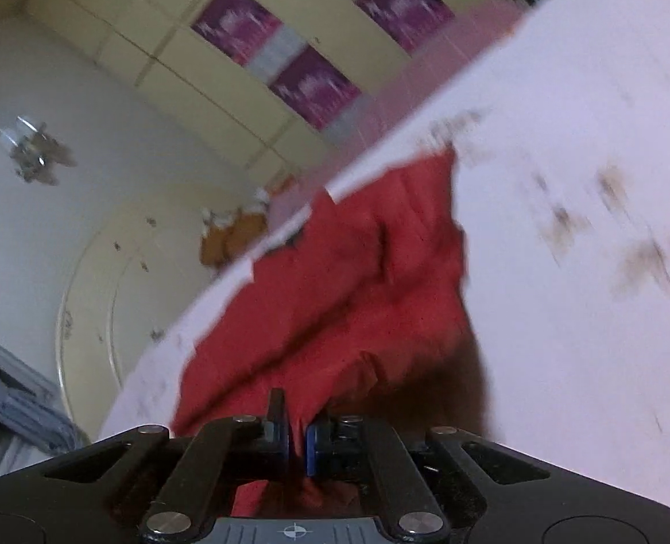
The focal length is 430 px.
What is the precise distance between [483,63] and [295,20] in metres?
1.921

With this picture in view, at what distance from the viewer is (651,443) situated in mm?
167

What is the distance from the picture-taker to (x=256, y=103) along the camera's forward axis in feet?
8.163

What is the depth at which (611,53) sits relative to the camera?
0.380 metres

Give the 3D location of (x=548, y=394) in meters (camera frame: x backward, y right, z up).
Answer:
(-0.242, 0.137, -0.075)

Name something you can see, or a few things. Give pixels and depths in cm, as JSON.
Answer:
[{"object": "ceiling light fitting", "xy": [34, 157], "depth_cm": 160.6}]

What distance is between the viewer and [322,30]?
7.222 feet

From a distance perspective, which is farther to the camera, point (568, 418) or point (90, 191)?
point (90, 191)

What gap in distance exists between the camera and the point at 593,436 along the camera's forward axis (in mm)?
199

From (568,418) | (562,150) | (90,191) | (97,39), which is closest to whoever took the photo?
(568,418)

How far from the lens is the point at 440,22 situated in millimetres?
2126

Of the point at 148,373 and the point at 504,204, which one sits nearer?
the point at 504,204

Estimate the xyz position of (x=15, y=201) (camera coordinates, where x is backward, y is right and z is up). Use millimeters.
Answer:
(-1487, -1372, 331)

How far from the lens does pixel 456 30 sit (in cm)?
174.8

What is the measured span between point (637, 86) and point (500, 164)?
0.182 meters

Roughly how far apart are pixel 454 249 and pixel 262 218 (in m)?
1.755

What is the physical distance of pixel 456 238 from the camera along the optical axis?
41.9cm

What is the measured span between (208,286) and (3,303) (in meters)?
0.966
